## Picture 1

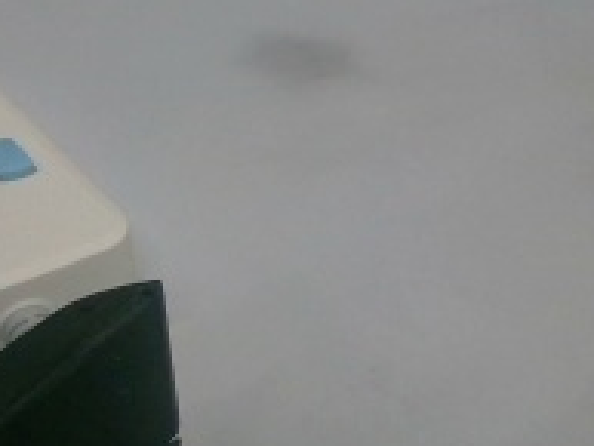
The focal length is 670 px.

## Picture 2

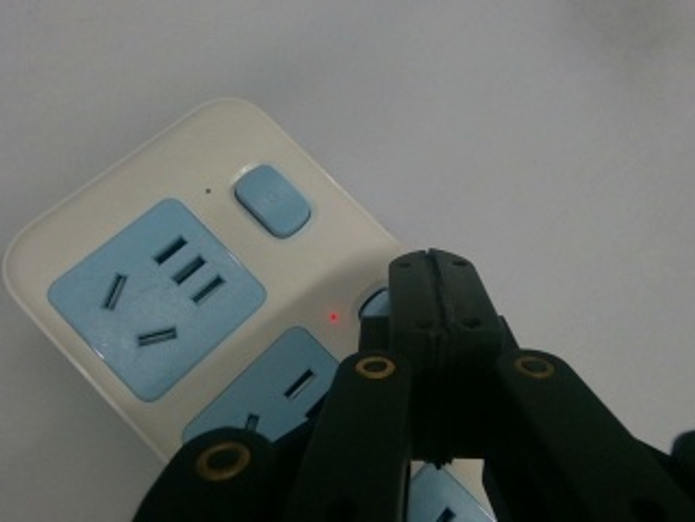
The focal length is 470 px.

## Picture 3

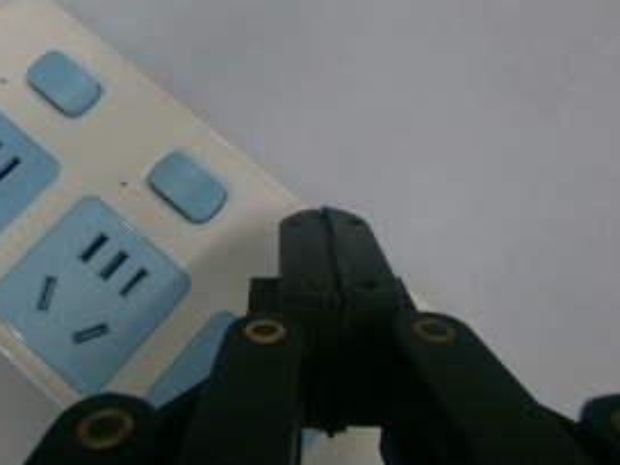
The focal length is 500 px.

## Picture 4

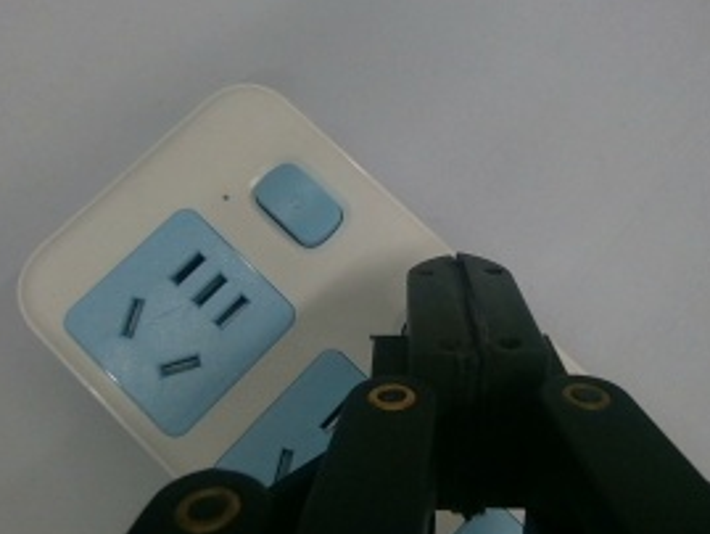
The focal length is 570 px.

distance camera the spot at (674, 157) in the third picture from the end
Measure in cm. 16.8 cm.
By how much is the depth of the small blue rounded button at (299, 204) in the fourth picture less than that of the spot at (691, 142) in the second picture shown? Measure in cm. 5.0 cm.
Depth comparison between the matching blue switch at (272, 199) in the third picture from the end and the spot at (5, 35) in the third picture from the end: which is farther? The spot at (5, 35) in the third picture from the end.
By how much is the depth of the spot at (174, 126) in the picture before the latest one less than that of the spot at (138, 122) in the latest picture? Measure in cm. 3.7 cm.
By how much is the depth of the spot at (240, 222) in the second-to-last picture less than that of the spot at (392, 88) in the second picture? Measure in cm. 4.4 cm.
